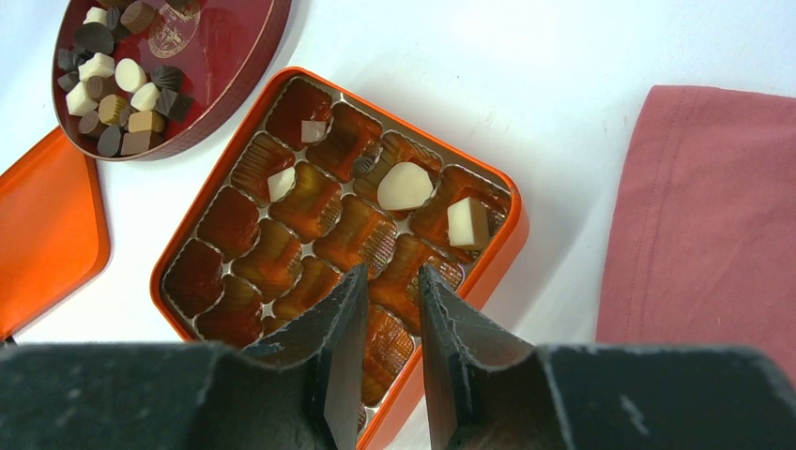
**If someone wants to set a spoon beside the orange lid on the same side as the gripper, which side, left or right, in the camera's view should they use?**
right

**Moving the orange lid away from the photo's centre by pulling: which side is the puller on, left or right?**
left

